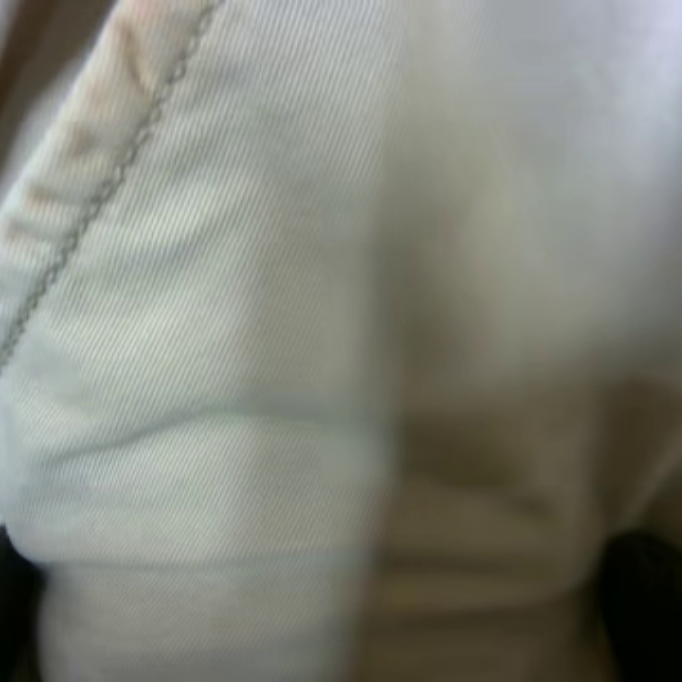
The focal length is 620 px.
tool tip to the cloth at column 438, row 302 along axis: 1.2 centimeters
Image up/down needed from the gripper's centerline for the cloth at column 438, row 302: up
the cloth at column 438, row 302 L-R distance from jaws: 1.8 centimeters right
